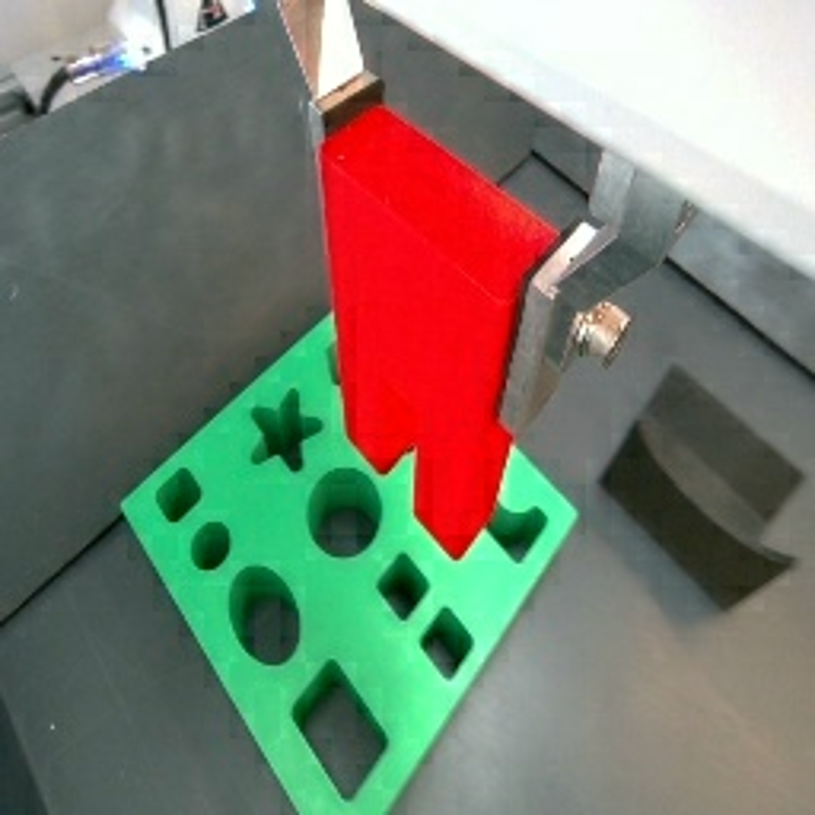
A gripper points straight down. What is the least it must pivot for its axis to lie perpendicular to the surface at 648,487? 90 deg.
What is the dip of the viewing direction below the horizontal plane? 56 deg.
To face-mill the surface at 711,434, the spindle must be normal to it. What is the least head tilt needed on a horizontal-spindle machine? 41 deg.
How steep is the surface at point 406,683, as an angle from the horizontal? 1 deg.
